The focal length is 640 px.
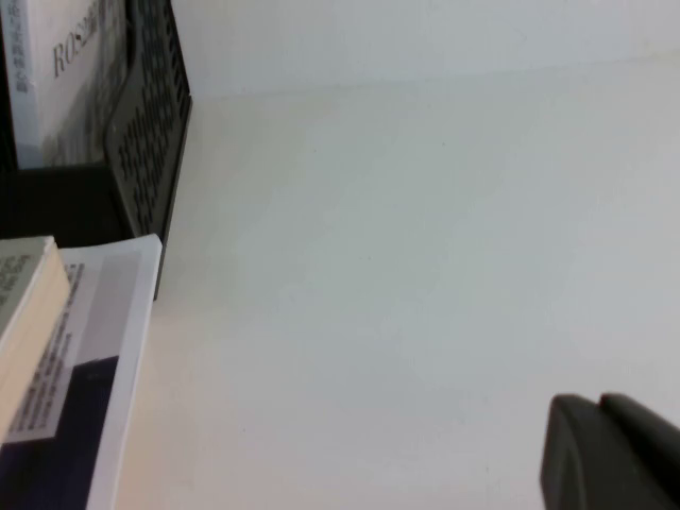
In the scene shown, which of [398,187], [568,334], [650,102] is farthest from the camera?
[650,102]

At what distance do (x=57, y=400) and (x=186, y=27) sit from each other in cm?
34.8

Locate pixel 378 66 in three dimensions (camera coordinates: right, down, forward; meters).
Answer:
(0.034, -0.168, 0.537)

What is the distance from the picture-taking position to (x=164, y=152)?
16.56 inches

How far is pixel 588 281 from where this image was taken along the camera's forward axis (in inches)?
13.82

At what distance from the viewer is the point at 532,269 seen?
360mm

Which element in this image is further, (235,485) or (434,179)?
(434,179)

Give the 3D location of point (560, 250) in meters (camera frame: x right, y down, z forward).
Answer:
(0.128, -0.011, 0.372)

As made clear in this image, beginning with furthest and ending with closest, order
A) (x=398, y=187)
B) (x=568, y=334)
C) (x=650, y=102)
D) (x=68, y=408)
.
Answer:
(x=650, y=102)
(x=398, y=187)
(x=568, y=334)
(x=68, y=408)

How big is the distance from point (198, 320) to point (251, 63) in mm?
268

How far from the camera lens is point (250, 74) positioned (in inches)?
21.00

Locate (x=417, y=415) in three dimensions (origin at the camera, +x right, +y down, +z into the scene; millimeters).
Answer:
(35, 66, 289)

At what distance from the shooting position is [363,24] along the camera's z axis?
1.690 ft

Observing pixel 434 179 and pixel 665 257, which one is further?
pixel 434 179

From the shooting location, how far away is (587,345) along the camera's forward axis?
31.6 cm

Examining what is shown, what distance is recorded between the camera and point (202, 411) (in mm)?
296

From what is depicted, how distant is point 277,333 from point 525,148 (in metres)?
0.24

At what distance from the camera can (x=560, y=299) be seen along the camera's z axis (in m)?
0.34

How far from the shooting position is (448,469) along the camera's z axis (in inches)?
10.56

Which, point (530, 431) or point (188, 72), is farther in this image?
point (188, 72)

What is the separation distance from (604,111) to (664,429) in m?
0.44

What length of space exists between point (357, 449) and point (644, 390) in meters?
0.13

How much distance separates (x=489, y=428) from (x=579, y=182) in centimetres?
20.9
